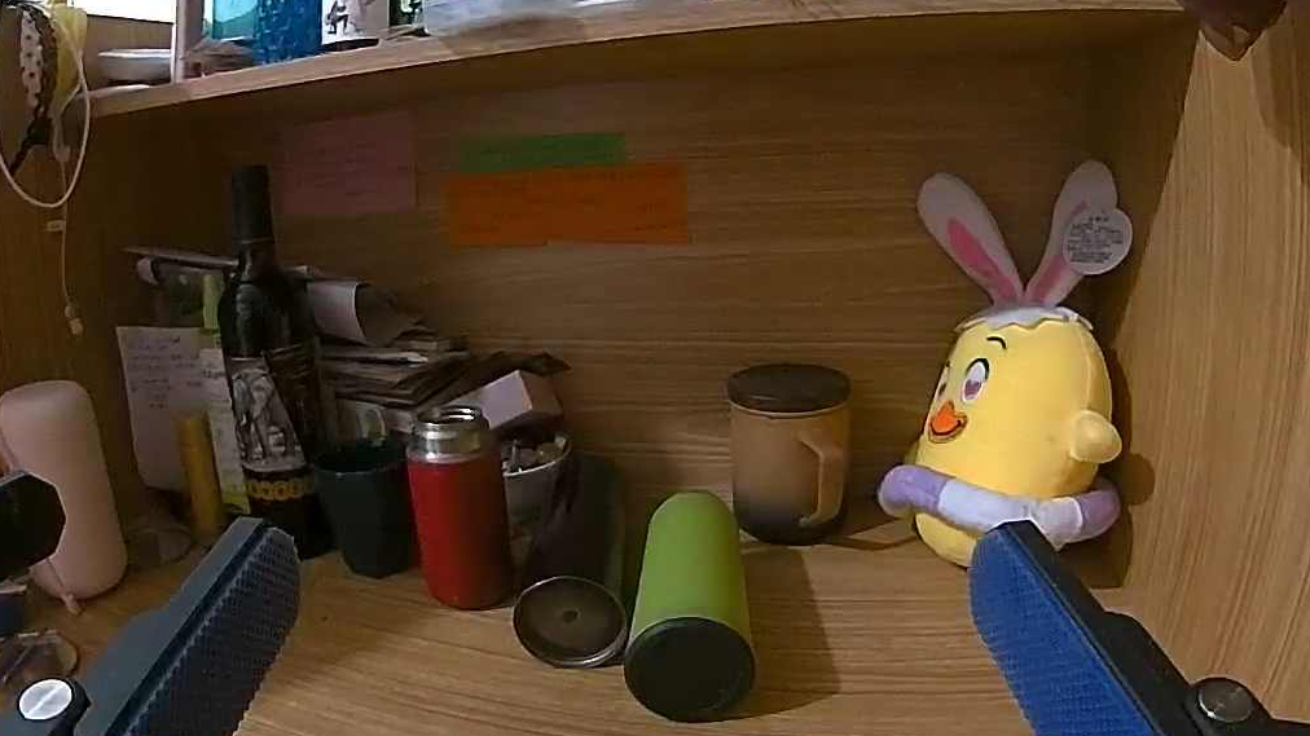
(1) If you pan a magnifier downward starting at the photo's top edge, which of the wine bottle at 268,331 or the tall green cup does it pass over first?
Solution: the wine bottle
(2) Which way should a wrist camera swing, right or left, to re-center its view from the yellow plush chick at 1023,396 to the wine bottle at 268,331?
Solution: left
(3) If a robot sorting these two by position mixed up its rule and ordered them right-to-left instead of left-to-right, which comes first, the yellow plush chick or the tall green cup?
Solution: the yellow plush chick
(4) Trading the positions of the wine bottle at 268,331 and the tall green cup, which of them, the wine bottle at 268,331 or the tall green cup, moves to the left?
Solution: the tall green cup
